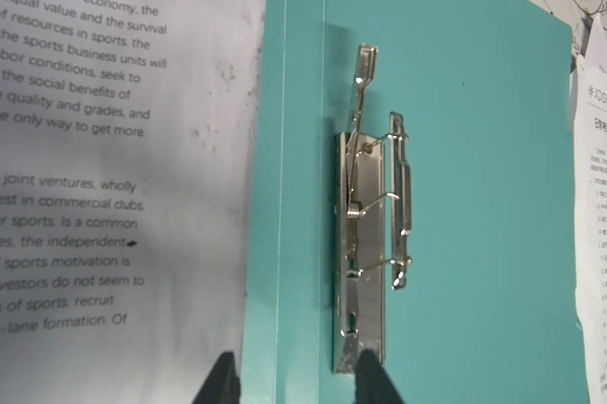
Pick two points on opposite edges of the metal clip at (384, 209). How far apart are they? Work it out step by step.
Real span ≈ 3.1 cm
Opposite edges: (336, 208), (411, 210)
Span in pixels = sqrt((411 - 336)^2 + (210 - 208)^2) = 75 px
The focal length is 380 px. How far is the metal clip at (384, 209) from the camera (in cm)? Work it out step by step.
Depth = focal length * real span / span in pixels = 380 * 3.1 / 75 = 15.7 cm
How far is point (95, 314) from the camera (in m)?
0.115
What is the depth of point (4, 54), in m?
0.109
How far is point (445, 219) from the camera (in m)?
0.205
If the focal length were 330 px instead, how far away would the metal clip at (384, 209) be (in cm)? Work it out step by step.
Depth = focal length * real span / span in pixels = 330 * 3.1 / 75 = 13.6 cm
